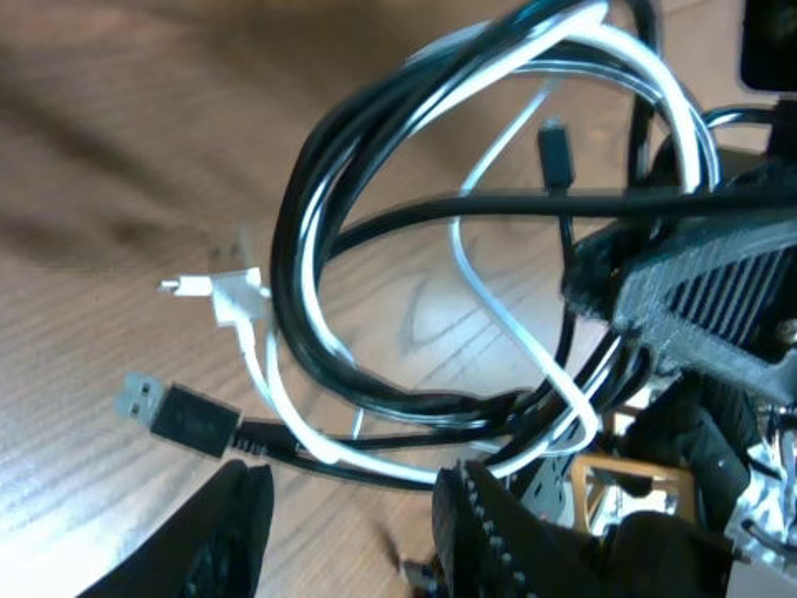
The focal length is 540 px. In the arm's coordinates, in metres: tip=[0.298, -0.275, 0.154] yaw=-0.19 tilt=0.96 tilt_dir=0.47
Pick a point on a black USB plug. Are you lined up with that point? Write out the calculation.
Black USB plug: pixel (180, 412)
Going straight down, the gripper lands at: (32, 405)
Error right in the image ≈ 0.004 m
Error up in the image ≈ 0.007 m
Image right, in the arm's axes = (cos(yaw), sin(yaw)) = (cos(-0.19), sin(-0.19)) = (0.982, -0.189)
Image up, in the arm's axes = (-sin(yaw), cos(yaw)) = (0.189, 0.982)
Move = error right × image right + error up × image up = 0.004 × (0.982, -0.189) + 0.007 × (0.189, 0.982) = (0.005, 0.006) m
New position = tip + move = (0.298, -0.275) + (0.005, 0.006) = (0.303, -0.269) m
Length of the move = √(0.005² + 0.006²) = 0.008 m
Lined up (within 0.02 m)? 0.008 < 0.02, so yes
